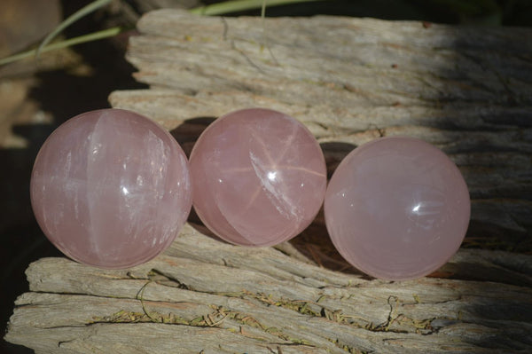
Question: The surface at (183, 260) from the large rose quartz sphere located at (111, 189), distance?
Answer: about 2.3 in

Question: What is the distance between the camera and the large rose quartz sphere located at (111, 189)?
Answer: about 9.9 in

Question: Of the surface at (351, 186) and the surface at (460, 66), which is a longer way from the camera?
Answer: the surface at (460, 66)

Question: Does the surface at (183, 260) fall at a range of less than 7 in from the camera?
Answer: no

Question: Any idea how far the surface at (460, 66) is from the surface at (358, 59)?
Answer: about 1.8 in

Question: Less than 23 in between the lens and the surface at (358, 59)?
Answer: yes

